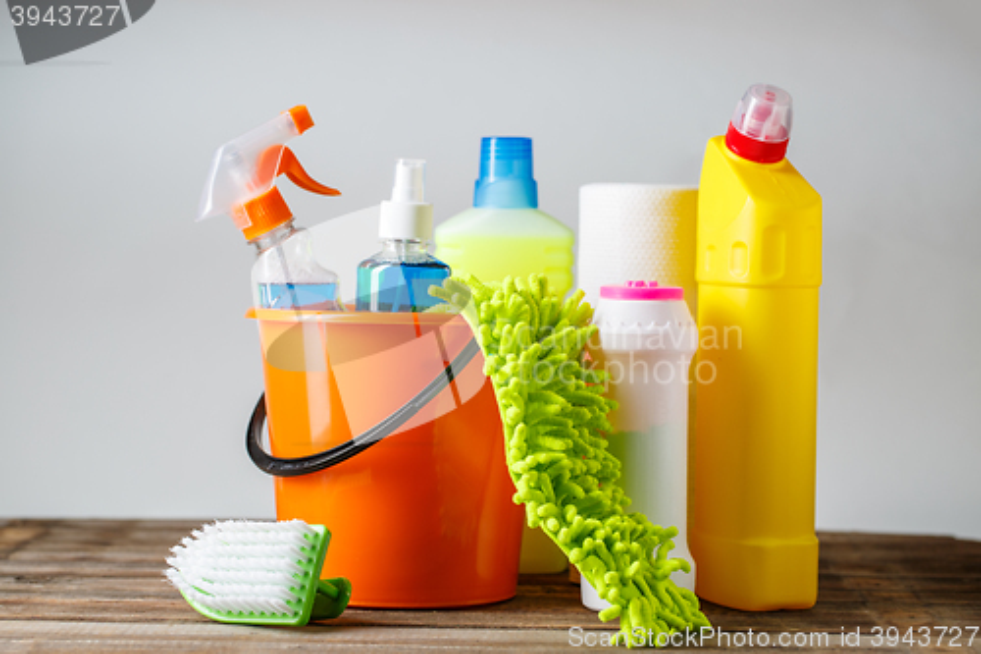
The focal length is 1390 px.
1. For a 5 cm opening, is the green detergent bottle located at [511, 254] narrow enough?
no
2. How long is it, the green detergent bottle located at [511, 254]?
26.9 cm
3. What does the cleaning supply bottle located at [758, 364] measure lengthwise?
29.4 cm
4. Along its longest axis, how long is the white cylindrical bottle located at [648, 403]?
17.0 cm
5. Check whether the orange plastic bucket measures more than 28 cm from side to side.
no
